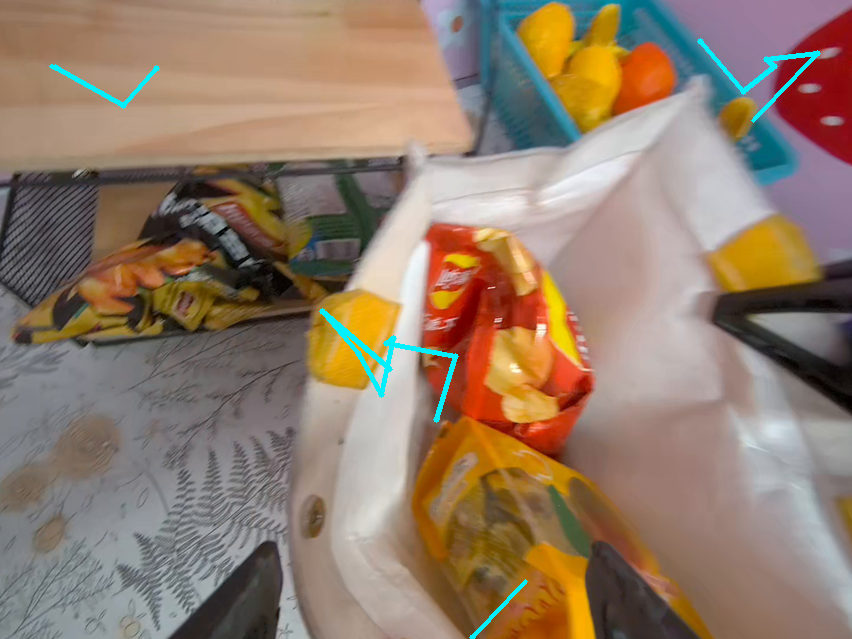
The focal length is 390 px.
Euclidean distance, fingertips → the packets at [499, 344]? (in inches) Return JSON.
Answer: {"answer_in": 5.9}
